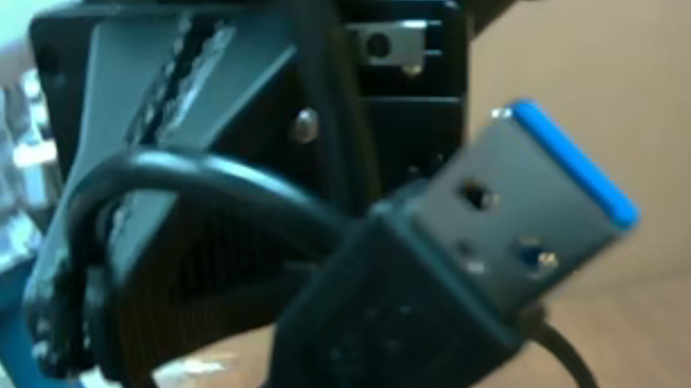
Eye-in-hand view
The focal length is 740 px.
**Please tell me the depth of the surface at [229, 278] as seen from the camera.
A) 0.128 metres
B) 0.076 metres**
A

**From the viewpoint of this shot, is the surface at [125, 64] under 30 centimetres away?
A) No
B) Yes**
B

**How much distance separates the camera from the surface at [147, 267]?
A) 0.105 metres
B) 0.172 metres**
A

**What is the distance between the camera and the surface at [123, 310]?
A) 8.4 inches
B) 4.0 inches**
B

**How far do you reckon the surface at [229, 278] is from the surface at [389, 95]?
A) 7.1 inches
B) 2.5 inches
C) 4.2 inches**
B

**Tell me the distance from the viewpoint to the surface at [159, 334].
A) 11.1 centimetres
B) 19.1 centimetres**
A

